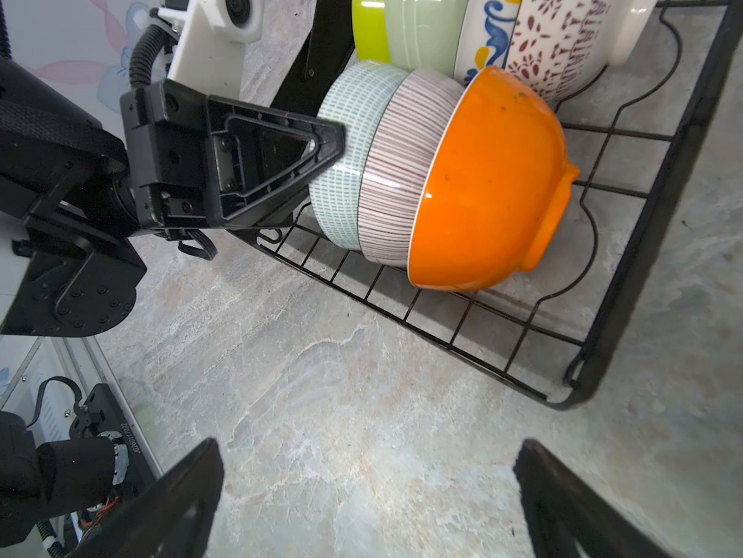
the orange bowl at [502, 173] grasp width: 7 centimeters.
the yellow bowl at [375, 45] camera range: 23 centimeters.
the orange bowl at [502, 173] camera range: 14 centimeters.
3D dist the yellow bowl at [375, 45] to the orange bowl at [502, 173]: 15 centimeters.
